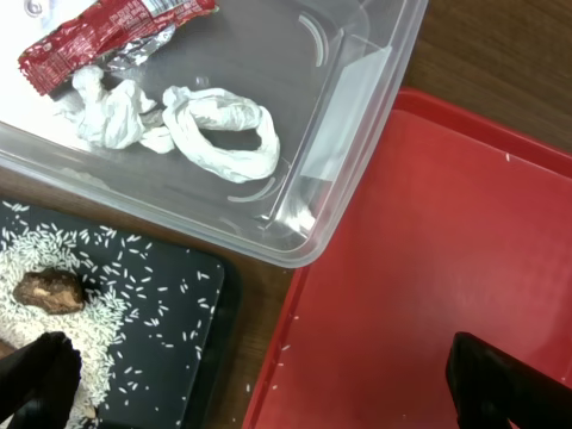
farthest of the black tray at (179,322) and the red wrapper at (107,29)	the black tray
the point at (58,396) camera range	8.5 cm
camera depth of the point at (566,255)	35.4 cm
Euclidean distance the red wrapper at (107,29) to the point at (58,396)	23.9 cm
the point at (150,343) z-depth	28.8 cm
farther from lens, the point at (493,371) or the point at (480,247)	the point at (480,247)
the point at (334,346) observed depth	32.0 cm
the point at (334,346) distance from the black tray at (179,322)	12.7 cm
